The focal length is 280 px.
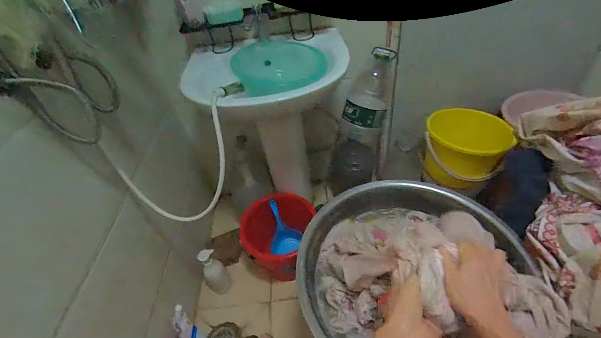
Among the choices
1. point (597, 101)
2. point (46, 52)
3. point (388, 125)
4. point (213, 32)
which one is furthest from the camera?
point (388, 125)

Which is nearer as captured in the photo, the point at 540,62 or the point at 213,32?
the point at 213,32

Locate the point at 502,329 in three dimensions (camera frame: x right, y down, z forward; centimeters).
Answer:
(23.7, 18.9, 32.7)

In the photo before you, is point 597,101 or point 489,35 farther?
point 489,35

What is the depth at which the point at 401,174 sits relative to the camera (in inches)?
54.12

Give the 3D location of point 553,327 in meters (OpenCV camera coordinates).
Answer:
(0.370, 0.232, 0.407)

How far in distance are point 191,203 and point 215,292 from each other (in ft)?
1.23

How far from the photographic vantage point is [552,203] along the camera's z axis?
601mm

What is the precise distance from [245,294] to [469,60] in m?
1.58

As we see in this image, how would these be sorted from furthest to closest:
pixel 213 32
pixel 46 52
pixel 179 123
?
pixel 179 123
pixel 213 32
pixel 46 52

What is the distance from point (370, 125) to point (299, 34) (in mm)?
442

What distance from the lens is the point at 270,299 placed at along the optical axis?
3.677 feet

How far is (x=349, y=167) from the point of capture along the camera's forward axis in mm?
1368

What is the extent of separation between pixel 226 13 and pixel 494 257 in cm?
98.0

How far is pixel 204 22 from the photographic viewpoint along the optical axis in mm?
903

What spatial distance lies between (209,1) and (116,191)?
639mm

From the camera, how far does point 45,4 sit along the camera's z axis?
1.493 ft

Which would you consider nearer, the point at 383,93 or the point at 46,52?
the point at 46,52

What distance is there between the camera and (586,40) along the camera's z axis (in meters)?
1.18

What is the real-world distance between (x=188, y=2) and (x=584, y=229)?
3.640 feet

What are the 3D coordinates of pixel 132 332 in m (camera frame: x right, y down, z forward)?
(-0.474, 0.462, 0.784)

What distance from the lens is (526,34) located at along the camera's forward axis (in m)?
1.29

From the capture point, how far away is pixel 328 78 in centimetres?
79.4
